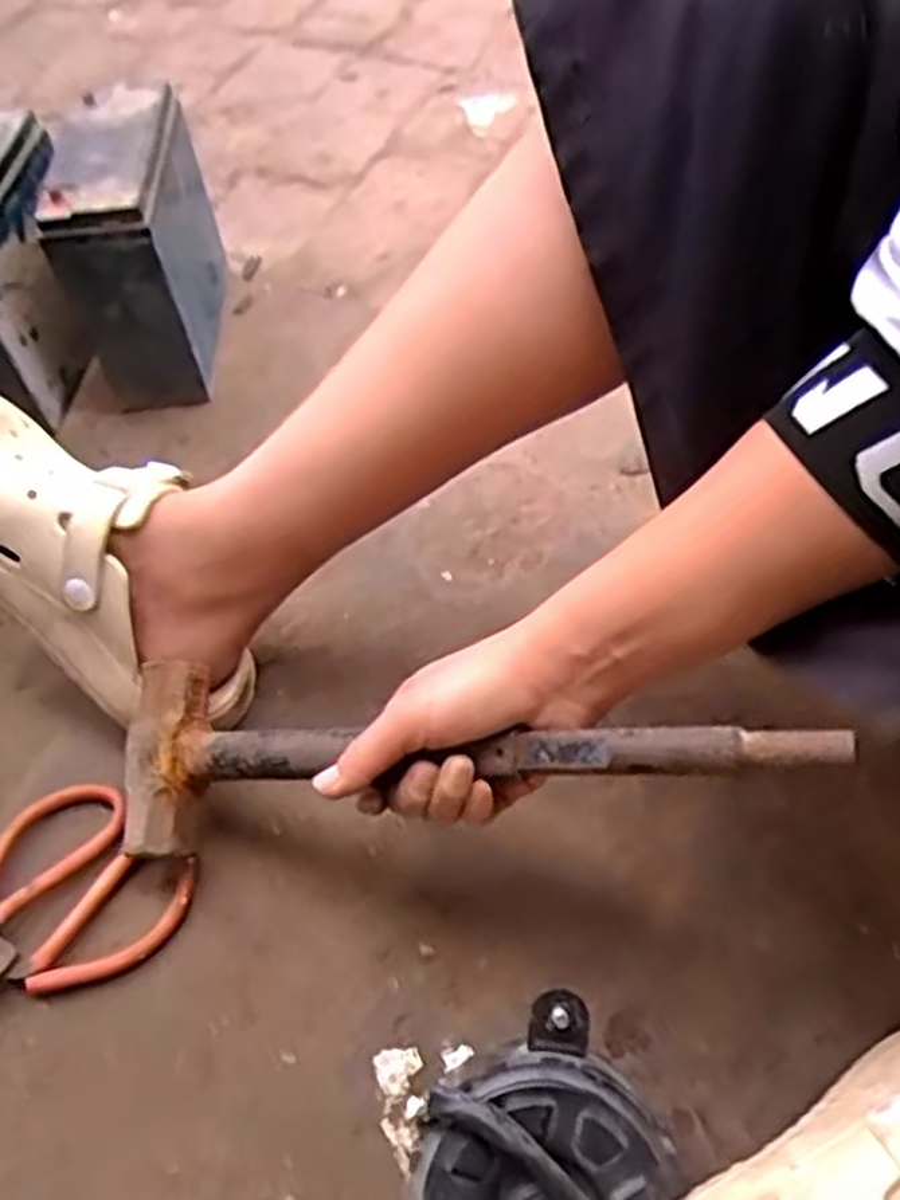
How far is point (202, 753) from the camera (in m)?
0.404
